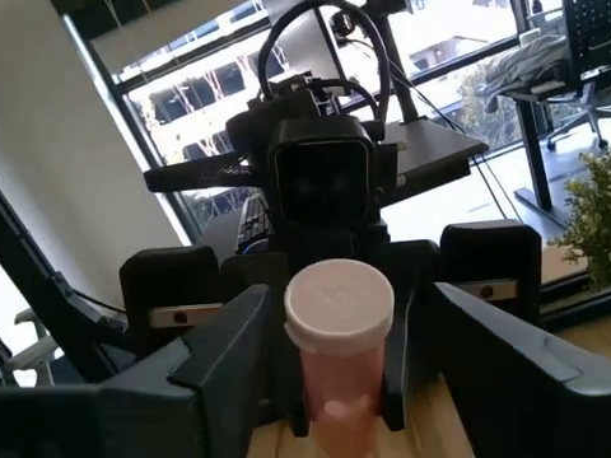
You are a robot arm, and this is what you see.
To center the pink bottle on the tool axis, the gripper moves 5 millimeters to the left and 4 millimeters up.
